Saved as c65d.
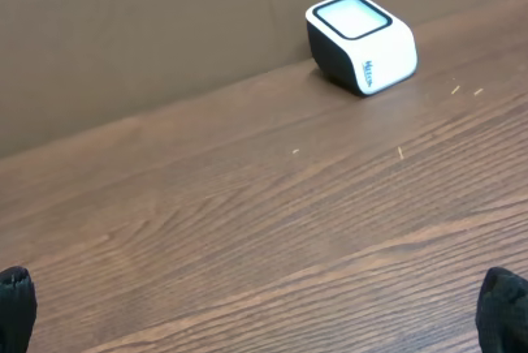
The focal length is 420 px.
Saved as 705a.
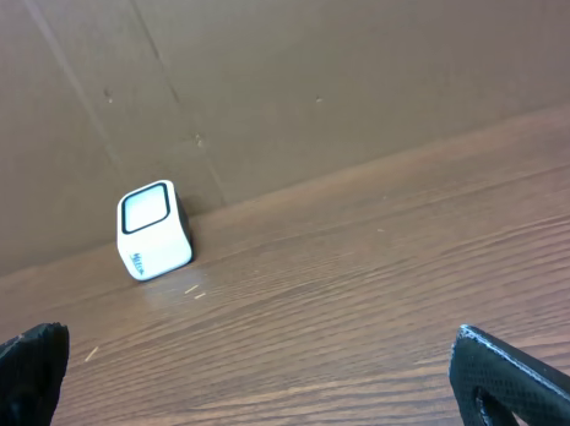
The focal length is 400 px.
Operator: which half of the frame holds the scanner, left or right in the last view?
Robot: Left
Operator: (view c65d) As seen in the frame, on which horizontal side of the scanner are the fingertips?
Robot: Left
